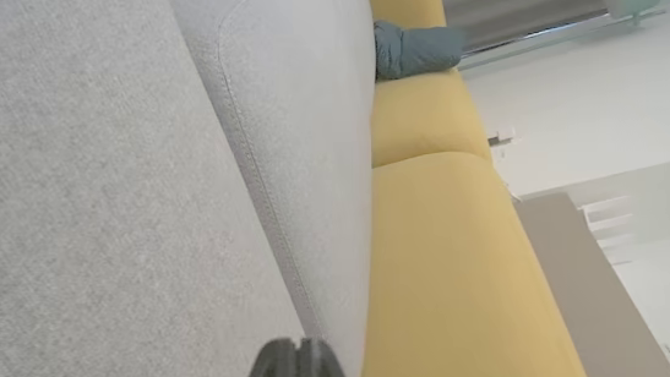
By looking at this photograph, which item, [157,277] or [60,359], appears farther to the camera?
[157,277]

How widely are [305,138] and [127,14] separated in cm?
43.5

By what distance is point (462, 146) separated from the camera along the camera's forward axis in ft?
6.014

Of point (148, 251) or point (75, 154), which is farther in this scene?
point (148, 251)

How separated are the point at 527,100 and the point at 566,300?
1521mm

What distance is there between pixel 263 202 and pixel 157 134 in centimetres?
34.4

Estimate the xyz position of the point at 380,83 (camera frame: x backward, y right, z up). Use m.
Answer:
(-2.488, 0.173, 0.399)

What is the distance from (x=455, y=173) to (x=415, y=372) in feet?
2.574

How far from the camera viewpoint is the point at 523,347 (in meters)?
0.928

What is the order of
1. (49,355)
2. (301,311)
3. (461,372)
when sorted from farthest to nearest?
(461,372), (301,311), (49,355)

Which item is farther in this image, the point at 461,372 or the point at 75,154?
the point at 461,372

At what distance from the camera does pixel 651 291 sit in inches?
74.01

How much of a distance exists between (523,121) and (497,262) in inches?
62.95

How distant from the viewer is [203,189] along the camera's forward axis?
1.155 feet

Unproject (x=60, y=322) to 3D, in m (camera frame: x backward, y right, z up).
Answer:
(-0.194, -0.094, -0.045)

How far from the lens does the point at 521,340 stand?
3.103ft

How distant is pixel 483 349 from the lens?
935 millimetres

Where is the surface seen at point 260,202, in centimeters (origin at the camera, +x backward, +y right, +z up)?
(-65.4, -8.1, -1.6)

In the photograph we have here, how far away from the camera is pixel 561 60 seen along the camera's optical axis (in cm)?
326.2

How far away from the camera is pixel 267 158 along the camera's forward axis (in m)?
0.654

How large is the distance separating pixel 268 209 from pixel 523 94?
251.8 centimetres

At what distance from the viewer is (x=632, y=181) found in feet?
6.584

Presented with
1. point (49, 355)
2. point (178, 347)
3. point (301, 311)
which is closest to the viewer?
point (49, 355)
